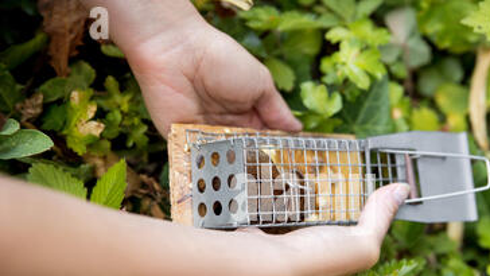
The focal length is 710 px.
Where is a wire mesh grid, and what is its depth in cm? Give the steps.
Location: (292, 179)
Edges: (195, 163), (395, 179)
Span in pixels = √((395 - 195)² + (179 - 163)²) = 201 px
True span ≈ 13.8 cm
Distance = focal length · true span / span in pixels = 710 · 13.8 / 201 = 48.7 cm
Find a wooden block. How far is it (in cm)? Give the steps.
Location: (277, 158)
Edges: (168, 163), (358, 179)
Span in pixels = √((358 - 168)² + (179 - 163)²) = 191 px
True span ≈ 13.0 cm
Distance = focal length · true span / span in pixels = 710 · 13.0 / 191 = 48.3 cm
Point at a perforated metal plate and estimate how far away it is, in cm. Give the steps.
Location: (218, 185)
Edges: (218, 143), (218, 226)
Span in pixels = 226 - 143 = 83 px
True span ≈ 5.5 cm
Distance = focal length · true span / span in pixels = 710 · 5.5 / 83 = 47.0 cm
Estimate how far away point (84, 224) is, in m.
0.34
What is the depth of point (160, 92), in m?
0.51
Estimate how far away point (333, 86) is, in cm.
59.5
